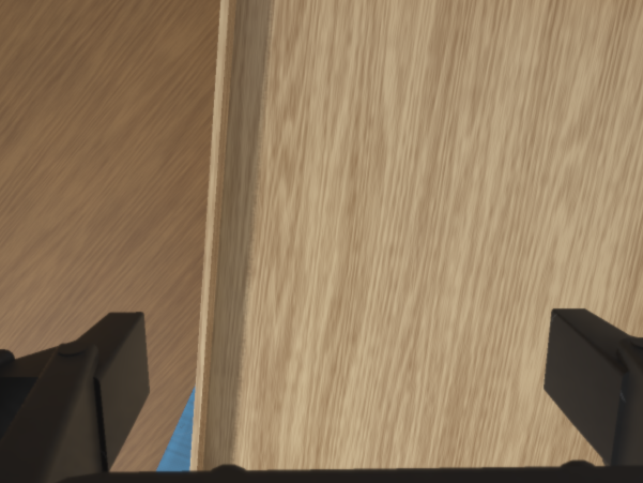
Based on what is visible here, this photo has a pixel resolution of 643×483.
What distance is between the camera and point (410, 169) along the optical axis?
11.80 inches

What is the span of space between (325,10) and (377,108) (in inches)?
2.07

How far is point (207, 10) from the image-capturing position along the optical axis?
282 millimetres

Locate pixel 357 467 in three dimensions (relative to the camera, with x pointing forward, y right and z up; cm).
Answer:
(34.2, 2.1, -13.0)

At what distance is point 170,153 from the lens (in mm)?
298

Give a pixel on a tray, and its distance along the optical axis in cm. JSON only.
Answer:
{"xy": [434, 196], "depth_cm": 30.4}

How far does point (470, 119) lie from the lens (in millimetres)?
295

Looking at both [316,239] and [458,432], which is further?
[458,432]

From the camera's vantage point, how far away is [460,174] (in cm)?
30.1

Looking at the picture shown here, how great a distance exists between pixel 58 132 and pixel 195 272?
9.9 centimetres

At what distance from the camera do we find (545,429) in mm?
340

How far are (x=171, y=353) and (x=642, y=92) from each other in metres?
0.28

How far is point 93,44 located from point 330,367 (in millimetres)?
206

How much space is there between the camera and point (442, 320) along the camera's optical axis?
32.1 cm

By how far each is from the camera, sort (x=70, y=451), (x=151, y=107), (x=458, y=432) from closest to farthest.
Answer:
(x=70, y=451)
(x=151, y=107)
(x=458, y=432)

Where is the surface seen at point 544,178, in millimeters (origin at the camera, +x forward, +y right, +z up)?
(304, 114, 32)

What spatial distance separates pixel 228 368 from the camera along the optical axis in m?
0.32
